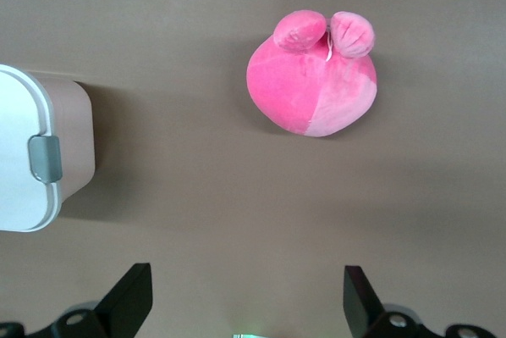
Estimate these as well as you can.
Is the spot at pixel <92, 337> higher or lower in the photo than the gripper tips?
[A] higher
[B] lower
[B] lower
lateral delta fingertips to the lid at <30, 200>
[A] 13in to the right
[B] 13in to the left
[B] 13in to the left
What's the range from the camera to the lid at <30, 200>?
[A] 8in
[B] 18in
[B] 18in
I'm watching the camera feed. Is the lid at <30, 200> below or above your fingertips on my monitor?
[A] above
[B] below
[A] above
